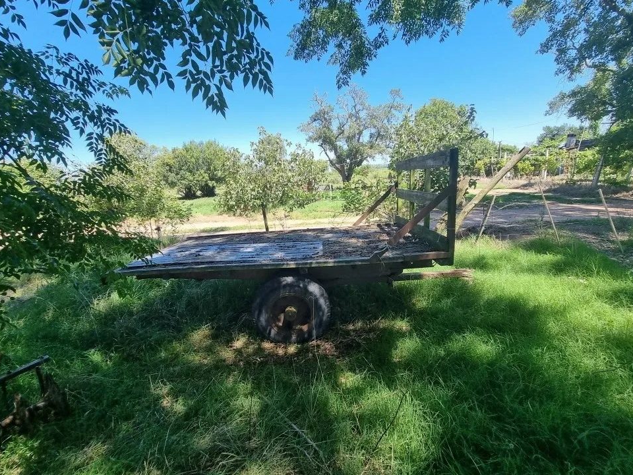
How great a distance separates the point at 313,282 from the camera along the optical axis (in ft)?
10.3

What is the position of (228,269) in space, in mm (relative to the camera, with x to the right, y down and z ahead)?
(-879, 321, 3045)

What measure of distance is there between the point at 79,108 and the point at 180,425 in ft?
7.82

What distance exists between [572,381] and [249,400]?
2429 millimetres

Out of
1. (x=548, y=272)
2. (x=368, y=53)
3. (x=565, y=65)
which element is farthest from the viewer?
(x=565, y=65)

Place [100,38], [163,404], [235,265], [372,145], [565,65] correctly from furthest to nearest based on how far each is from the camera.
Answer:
[372,145] → [565,65] → [235,265] → [163,404] → [100,38]

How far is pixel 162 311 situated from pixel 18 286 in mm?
4756

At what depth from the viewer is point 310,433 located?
2.07m

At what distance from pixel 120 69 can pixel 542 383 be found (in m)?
3.30

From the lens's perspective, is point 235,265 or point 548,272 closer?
point 235,265

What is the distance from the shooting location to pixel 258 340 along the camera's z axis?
3370mm

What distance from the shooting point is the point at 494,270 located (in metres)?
4.76

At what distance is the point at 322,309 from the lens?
3.13 m

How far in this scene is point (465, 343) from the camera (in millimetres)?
2885

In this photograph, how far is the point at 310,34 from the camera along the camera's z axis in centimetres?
563

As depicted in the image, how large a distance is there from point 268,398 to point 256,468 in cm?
61

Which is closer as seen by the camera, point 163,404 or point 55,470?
point 55,470

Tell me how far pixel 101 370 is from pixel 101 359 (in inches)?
9.1

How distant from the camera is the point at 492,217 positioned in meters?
11.0

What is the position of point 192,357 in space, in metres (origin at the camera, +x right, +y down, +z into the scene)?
(-1.27, 1.23, 3.11)

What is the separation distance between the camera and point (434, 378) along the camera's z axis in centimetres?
250

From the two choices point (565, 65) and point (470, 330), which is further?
point (565, 65)

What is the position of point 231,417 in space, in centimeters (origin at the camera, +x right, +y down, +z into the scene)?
(-63, 133, 225)
